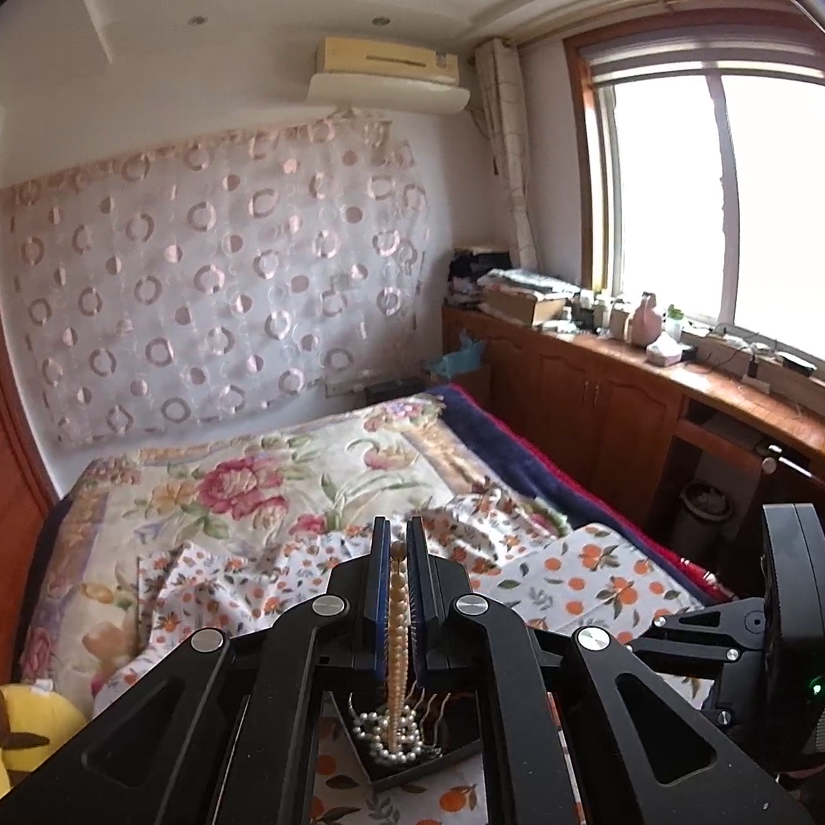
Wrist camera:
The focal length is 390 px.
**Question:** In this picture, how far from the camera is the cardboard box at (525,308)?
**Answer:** I'd say 166.8 cm.

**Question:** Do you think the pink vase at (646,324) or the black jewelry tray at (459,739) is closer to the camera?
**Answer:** The black jewelry tray, by the look of it.

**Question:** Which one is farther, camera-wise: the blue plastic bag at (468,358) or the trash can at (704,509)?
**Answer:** The blue plastic bag is more distant.

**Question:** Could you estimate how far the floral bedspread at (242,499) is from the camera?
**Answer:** It's about 101.3 cm away.

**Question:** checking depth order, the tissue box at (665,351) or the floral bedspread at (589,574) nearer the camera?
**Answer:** The floral bedspread is closest.

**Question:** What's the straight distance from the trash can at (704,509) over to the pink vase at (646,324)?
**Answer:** ~78.7 cm

